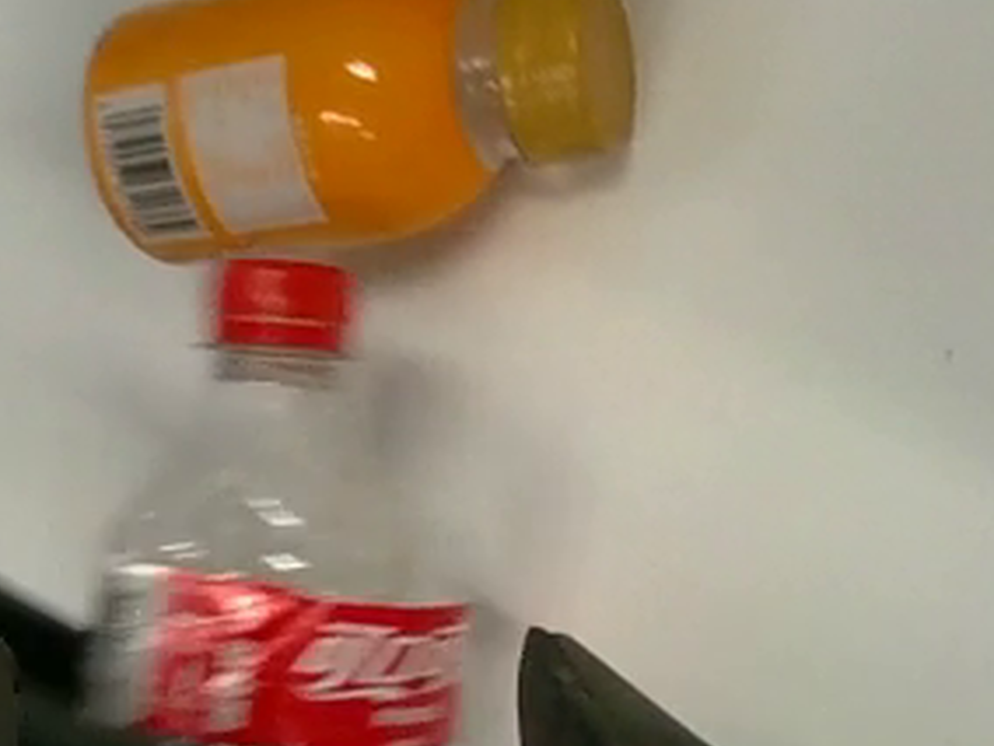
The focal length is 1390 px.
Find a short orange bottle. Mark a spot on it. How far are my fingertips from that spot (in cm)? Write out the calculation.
Where the fingertips would meet: pixel (266, 673), depth ≈ 14.9 cm
Short orange bottle: pixel (327, 106), depth ≈ 29.0 cm
Forward = object depth - fingertip depth = 29.0 - 14.9 = 14.1 cm
Right of the fingertips ≈ 0.8 cm
Down from the fingertips ≈ -10.0 cm
Total distance = √(forward² + right² + down²) = √(14.1² + 0.8² + (-10.0)²) = 17.3 cm
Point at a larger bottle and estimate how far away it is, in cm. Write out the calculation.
Position in the image: (274, 625)
Edge pixels: (97, 641), (455, 680)
Size in the image = √((455 - 97)² + (680 - 641)²) = 360 px
True size ≈ 7.1 cm
Depth = focal length · true size / size in the image = 1390 · 7.1 / 360 = 27.4 cm
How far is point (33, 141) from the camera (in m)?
0.462
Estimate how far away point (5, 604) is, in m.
0.288
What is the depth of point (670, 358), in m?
0.292
